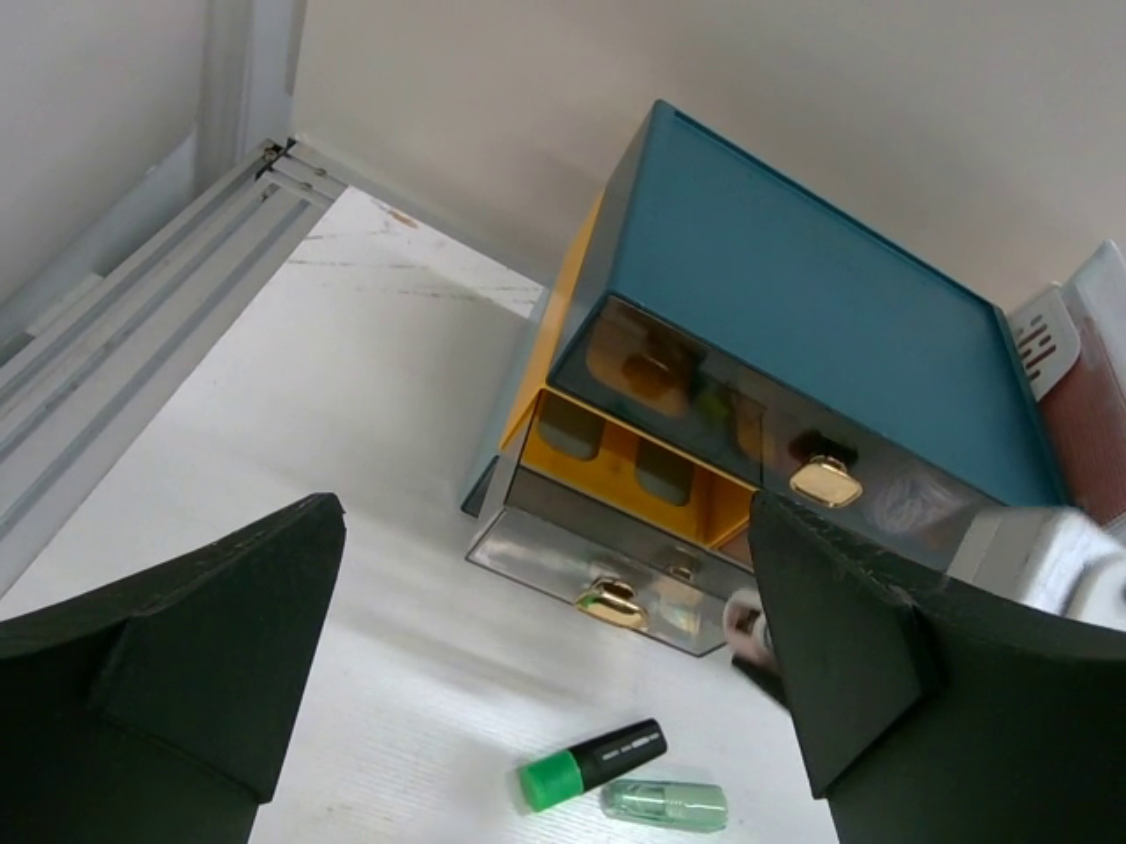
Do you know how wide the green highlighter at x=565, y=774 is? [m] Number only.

0.026

